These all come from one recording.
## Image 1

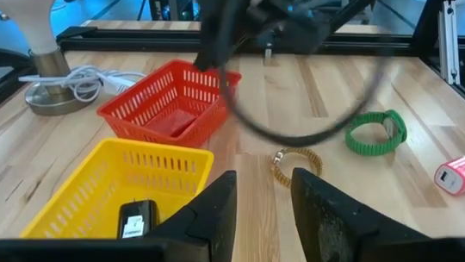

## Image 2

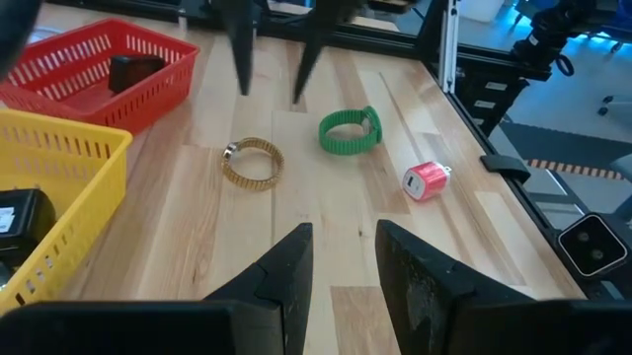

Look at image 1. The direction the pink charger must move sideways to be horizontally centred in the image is left.
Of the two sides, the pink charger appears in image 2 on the right.
